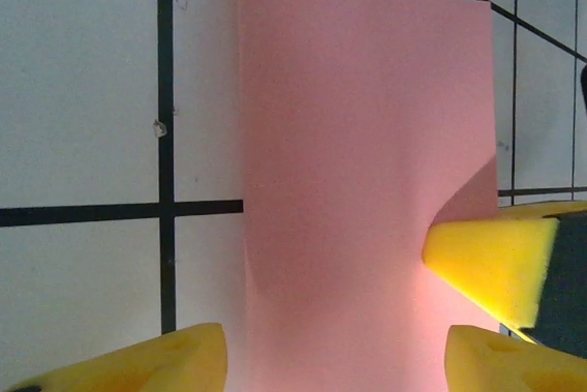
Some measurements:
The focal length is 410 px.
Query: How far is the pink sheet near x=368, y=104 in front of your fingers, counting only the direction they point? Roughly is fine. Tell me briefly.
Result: 7 cm ahead.
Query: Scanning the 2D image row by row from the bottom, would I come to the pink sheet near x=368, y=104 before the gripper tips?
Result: No.
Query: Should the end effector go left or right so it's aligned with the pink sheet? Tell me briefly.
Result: It's right for the pink sheet.
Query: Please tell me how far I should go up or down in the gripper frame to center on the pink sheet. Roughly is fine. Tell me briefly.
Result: You need 4 cm up.
